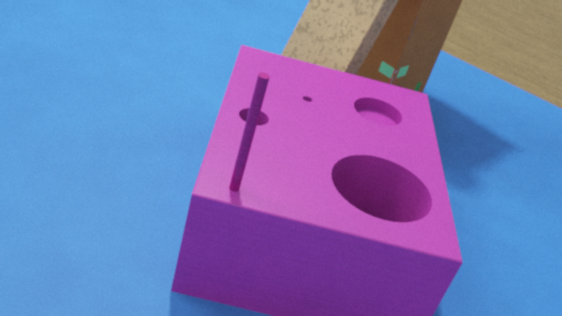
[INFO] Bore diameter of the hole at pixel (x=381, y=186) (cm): 5
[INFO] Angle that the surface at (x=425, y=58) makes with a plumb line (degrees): 0
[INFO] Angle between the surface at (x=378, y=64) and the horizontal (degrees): 90
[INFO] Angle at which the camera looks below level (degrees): 34
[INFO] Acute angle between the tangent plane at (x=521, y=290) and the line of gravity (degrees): 90
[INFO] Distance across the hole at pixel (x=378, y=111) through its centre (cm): 3
